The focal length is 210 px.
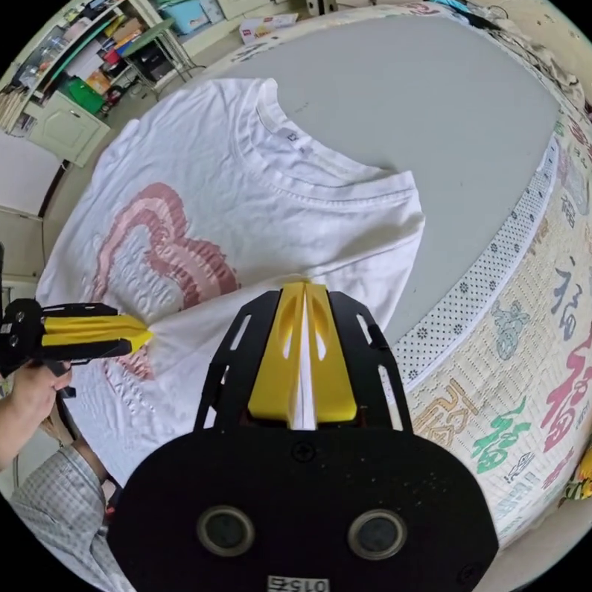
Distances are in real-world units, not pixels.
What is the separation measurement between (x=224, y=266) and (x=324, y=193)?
15.6 cm

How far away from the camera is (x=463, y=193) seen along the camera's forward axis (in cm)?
21.4

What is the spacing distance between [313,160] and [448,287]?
24.2 centimetres

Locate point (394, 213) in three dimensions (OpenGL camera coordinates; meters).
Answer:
(0.121, 0.102, -0.228)

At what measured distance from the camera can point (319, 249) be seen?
9.48 inches

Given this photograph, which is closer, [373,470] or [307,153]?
[373,470]

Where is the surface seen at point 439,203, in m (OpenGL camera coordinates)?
(0.190, 0.122, -0.220)

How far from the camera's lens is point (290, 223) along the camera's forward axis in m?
0.25

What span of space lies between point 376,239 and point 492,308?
20.7 cm

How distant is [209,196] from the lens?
26.5 centimetres

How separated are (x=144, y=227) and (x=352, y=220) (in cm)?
32.1

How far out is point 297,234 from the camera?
0.24 m

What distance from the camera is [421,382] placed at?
23.5 cm

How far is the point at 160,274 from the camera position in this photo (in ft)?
0.90

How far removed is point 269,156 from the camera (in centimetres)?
25.2

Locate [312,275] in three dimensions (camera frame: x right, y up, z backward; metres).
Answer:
(0.019, 0.024, -0.239)

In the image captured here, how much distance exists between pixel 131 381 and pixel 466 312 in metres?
0.53

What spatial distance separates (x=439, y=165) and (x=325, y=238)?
0.21m

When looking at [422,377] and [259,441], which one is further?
[422,377]

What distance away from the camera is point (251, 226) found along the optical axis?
0.834 feet
